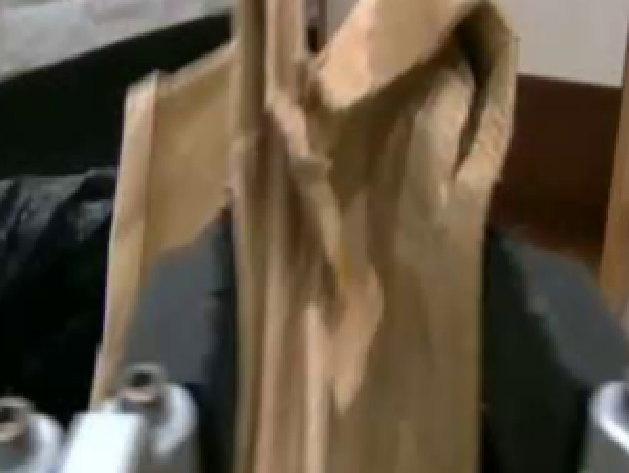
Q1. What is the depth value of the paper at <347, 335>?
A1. 12.7cm

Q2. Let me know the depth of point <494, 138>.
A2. 12.3cm

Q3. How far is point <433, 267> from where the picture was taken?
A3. 12.4cm

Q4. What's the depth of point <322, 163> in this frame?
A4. 12.4cm

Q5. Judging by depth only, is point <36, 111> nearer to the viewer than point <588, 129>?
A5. Yes

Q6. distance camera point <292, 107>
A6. 12.4cm

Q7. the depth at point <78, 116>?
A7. 70.4cm

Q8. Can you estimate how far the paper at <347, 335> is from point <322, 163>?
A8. 2.5cm

